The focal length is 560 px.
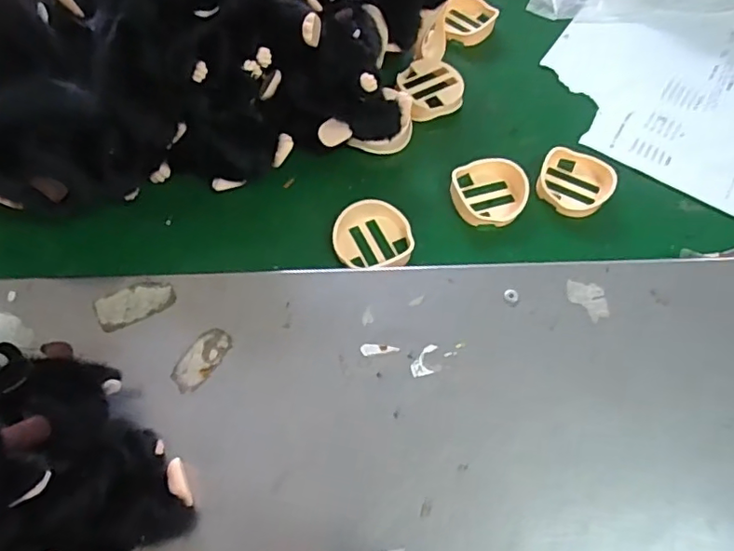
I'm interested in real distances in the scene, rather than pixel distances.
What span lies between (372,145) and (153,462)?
10.98 inches

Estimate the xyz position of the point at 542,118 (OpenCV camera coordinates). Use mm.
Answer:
(150, -134, 479)

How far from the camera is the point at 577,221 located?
430mm

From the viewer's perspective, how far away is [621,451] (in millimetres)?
323

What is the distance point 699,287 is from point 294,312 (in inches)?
10.49

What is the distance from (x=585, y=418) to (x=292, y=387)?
6.91 inches

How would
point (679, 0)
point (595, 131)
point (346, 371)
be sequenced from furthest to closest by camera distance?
1. point (679, 0)
2. point (595, 131)
3. point (346, 371)

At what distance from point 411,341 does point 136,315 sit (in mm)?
178

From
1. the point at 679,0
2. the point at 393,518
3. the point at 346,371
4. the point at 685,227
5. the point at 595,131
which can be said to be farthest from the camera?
the point at 679,0

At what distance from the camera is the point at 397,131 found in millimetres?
432

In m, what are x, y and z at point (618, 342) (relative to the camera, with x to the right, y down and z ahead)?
(0.159, 0.043, 0.355)

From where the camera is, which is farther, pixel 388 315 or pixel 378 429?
pixel 388 315

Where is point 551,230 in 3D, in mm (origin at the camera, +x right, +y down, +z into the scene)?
(142, -35, 428)

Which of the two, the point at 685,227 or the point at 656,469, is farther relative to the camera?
the point at 685,227

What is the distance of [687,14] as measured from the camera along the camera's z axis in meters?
0.54

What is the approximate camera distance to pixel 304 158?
44.0 cm

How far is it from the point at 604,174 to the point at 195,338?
331mm

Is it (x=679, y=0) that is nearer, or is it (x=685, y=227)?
(x=685, y=227)

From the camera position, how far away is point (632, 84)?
49.9 centimetres

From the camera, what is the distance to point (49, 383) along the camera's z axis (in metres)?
0.30

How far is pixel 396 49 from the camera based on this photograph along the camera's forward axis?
469mm

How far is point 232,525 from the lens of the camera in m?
0.30

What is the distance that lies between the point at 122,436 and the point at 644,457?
0.29m
